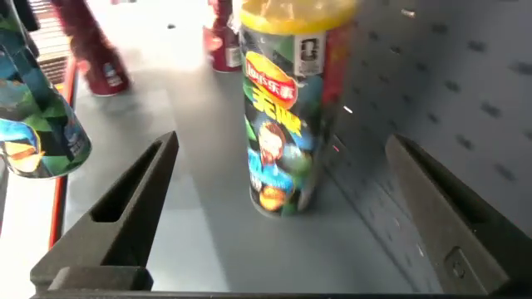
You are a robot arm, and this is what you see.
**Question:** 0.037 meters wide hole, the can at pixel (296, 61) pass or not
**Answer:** nope

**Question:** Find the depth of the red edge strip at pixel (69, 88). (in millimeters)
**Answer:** Somewhere near 438 millimeters.

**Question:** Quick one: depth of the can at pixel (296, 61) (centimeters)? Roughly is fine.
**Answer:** Its depth is about 17 centimeters.

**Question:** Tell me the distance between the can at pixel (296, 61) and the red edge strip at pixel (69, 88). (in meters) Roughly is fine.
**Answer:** 0.44 meters

